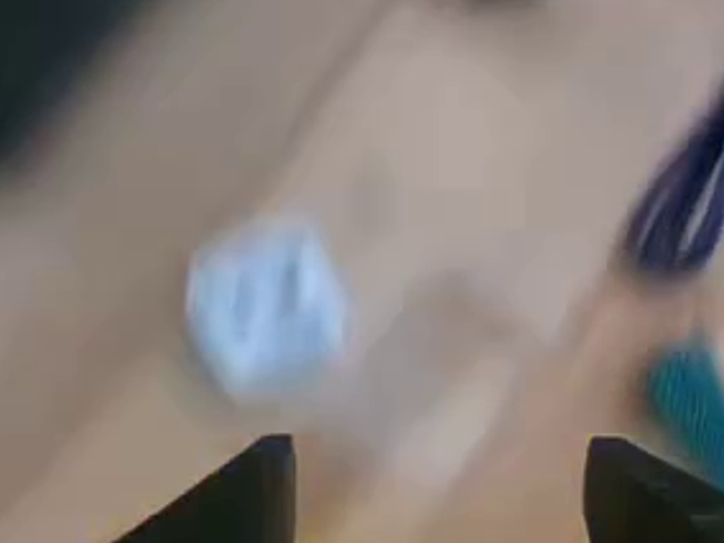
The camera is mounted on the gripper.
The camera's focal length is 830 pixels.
the surface at (x=11, y=523) → the surface at (x=613, y=251) length ... 19.2cm
measured distance the surface at (x=508, y=164) to the surface at (x=513, y=141) ... 0.8cm
the surface at (x=513, y=141) behind the surface at (x=11, y=523) (depth) ... 4.8cm
